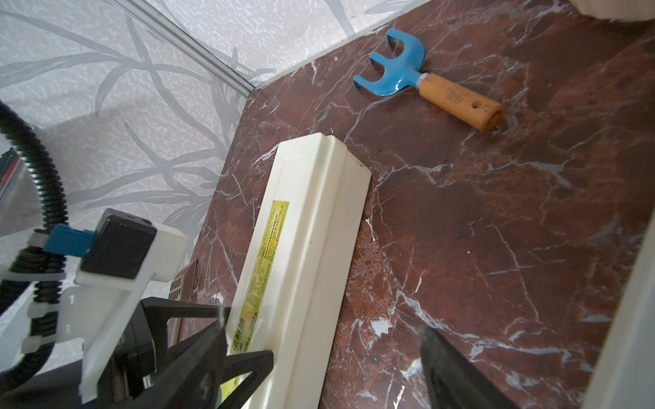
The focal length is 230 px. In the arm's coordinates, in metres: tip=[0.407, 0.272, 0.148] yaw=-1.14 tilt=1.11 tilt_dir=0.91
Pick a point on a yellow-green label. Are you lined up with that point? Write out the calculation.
Yellow-green label: at (258, 283)
Spot straight below the gripper: (437, 332)
Offset right in the picture: about -0.124 m
Offset up in the picture: about 0.036 m
Picture right, in the arm's axes = (cos(yaw), sin(yaw)) = (cos(-1.14), sin(-1.14)) = (0.418, -0.909)
Picture up, in the arm's axes = (-sin(yaw), cos(yaw)) = (0.909, 0.418)
Move = offset right * picture right + offset up * picture up = -0.124 * (0.418, -0.909) + 0.036 * (0.909, 0.418) = (-0.019, 0.128) m
Goal = tip + move = (0.407, 0.272) + (-0.019, 0.128) = (0.388, 0.400) m
Length of the move = sqrt((-0.019)^2 + 0.128^2) = 0.129 m
Lined up (within 0.02 m)? 0.129 >= 0.02, so no
